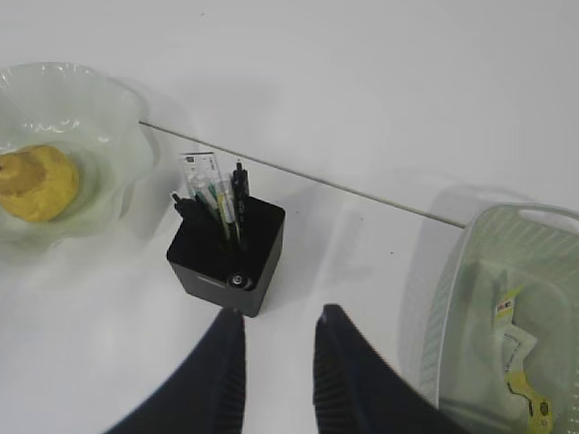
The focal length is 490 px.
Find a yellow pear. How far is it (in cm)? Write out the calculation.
Pixel: (35, 179)
Edge pixels: (25, 148), (48, 219)
Size in pixels = sqrt((48 - 25)^2 + (219 - 148)^2) = 75 px
Real size ≈ 6.9 cm
Depth = focal length * real size / size in pixels = 490 * 6.9 / 75 = 45.1 cm
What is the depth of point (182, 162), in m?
0.359
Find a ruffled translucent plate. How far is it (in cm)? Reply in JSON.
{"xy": [64, 106], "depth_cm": 52.5}
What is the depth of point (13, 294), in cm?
46.7
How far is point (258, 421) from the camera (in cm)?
42.7
